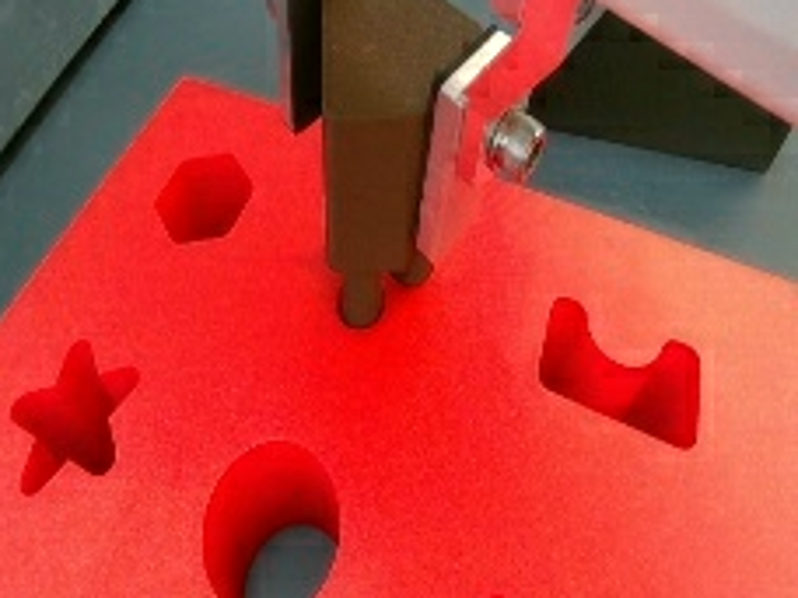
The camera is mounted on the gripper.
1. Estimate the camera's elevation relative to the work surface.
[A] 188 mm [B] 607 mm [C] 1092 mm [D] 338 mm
[A]
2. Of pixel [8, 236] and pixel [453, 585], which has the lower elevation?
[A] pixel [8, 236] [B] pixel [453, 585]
[A]
